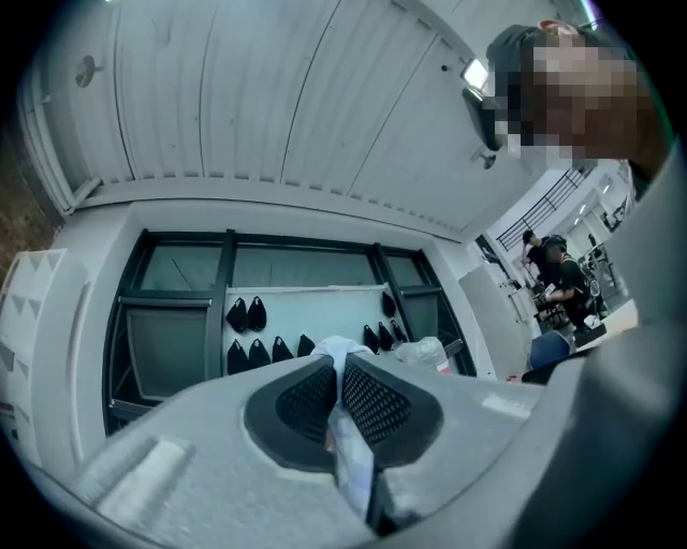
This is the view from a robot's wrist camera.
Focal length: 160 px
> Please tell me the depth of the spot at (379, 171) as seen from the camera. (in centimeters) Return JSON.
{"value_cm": 154.7}
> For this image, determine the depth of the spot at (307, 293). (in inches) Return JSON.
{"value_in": 57.2}
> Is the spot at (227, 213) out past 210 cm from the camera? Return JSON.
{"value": false}
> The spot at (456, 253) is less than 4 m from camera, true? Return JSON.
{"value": true}
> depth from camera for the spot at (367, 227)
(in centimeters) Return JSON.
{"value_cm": 183.6}
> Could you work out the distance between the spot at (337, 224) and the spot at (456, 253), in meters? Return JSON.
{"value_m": 2.242}
